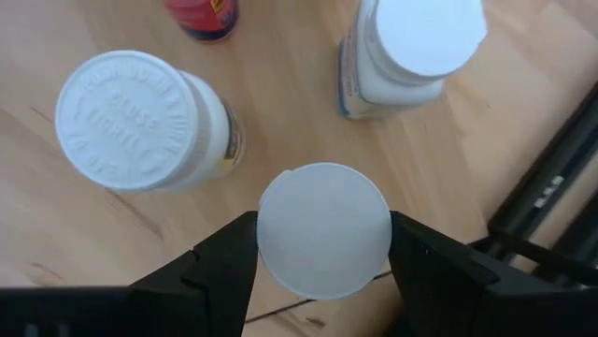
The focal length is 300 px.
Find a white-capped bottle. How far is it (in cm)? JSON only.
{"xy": [323, 229], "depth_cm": 9.4}
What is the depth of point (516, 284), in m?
0.06
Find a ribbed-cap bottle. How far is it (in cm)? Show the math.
Pixel: (140, 119)
Endpoints: (148, 54), (148, 190)
Span in pixels = 190 − 54 = 136 px
True span ≈ 4.1 cm
Distance from the camera = focal length × true span / span in pixels = 300 × 4.1 / 136 = 9.0 cm
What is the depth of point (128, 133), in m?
0.09
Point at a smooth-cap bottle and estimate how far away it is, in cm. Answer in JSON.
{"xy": [410, 51], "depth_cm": 10.5}
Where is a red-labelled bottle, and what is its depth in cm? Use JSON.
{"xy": [202, 17], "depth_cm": 15.5}
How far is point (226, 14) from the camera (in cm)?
16.6
